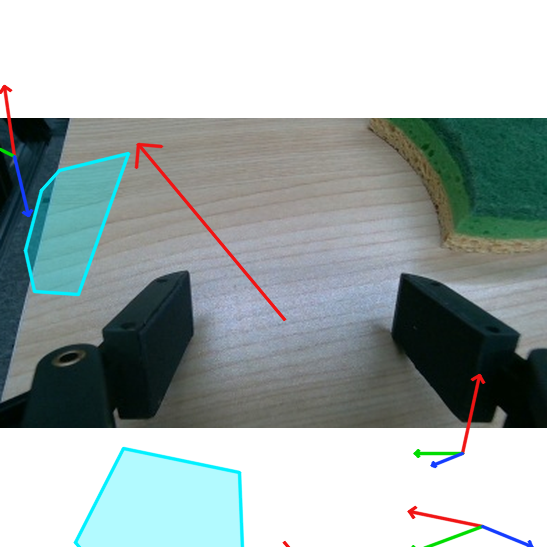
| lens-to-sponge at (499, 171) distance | 11.3 centimetres |
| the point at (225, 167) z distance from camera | 14.5 centimetres |
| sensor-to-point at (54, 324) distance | 10.4 centimetres |
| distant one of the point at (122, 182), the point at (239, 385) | the point at (122, 182) |
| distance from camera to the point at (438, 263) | 12.2 centimetres |
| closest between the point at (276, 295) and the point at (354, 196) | the point at (276, 295) |
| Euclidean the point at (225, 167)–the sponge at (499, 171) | 11.2 centimetres |
